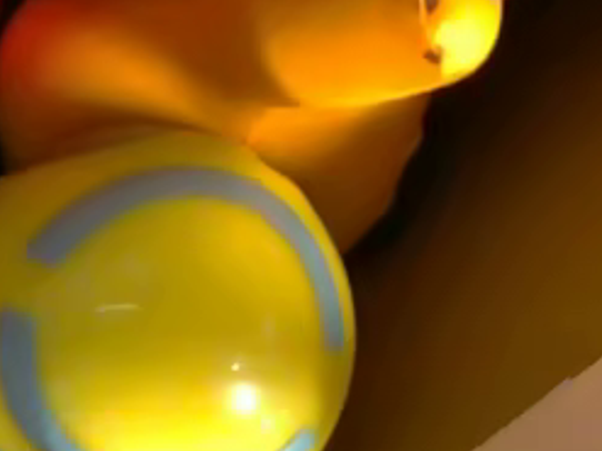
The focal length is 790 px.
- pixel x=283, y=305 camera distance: 0.102 metres
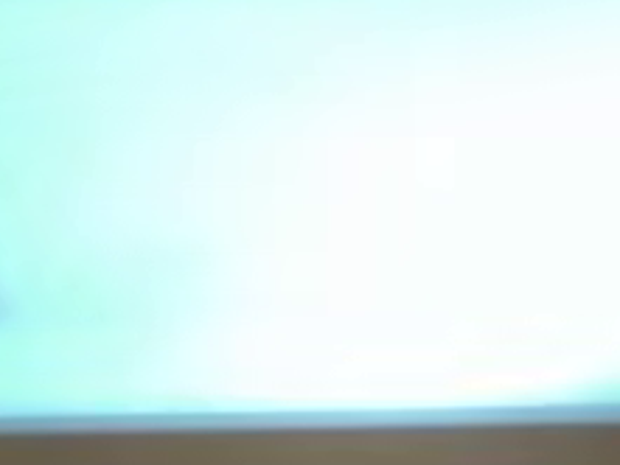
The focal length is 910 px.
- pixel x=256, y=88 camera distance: 0.438 metres
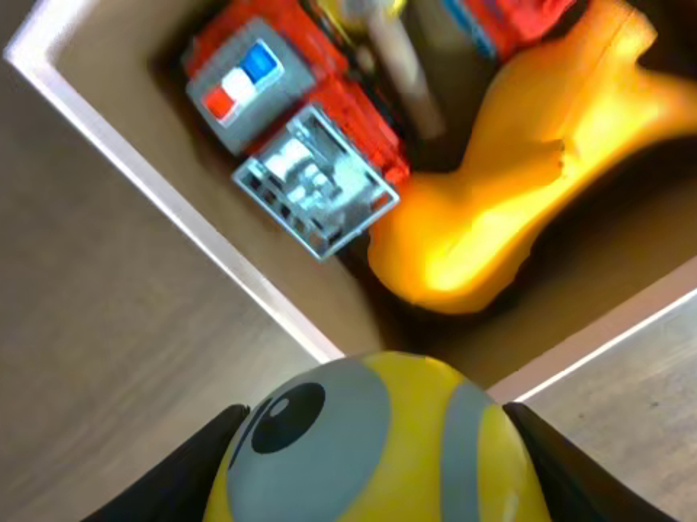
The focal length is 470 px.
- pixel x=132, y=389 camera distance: 0.319 metres
